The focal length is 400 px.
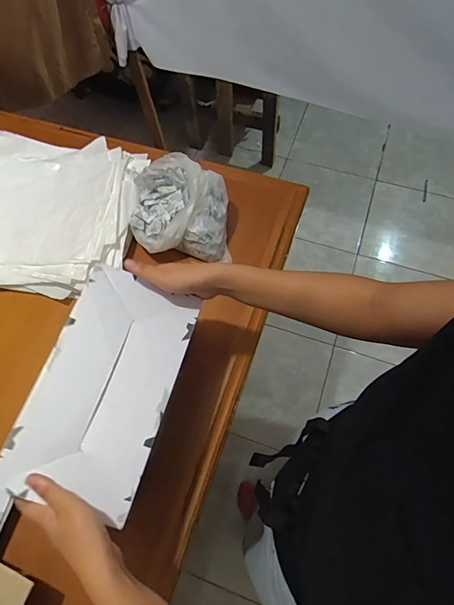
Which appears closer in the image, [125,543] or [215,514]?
[125,543]

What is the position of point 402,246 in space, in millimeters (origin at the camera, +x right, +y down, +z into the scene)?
(673, -217, 1549)

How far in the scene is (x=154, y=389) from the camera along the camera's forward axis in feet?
1.590

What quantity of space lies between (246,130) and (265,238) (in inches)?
41.14

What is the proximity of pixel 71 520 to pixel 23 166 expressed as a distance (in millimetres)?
658

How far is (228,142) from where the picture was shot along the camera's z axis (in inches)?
68.25

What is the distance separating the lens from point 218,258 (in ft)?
2.292

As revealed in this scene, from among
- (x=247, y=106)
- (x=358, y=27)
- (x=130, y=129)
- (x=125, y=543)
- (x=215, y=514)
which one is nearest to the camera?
(x=125, y=543)

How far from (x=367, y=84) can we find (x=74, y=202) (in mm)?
681

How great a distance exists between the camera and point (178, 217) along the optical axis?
667 millimetres

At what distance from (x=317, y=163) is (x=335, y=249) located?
1.326 feet

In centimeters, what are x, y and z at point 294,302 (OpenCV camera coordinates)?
(7.9, 0.0, 47.4)

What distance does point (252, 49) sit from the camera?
886mm

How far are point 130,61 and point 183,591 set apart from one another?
53.33 inches

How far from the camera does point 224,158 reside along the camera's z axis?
176.5cm

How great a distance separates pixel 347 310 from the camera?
0.441 meters

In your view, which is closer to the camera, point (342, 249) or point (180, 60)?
point (180, 60)

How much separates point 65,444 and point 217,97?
4.711 ft

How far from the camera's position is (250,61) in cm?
91.5

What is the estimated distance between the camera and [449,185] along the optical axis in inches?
63.14

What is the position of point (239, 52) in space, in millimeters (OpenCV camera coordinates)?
(27, -560, 904)

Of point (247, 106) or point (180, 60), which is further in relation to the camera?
point (247, 106)

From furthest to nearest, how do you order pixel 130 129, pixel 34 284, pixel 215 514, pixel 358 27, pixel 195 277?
pixel 130 129 → pixel 215 514 → pixel 358 27 → pixel 34 284 → pixel 195 277
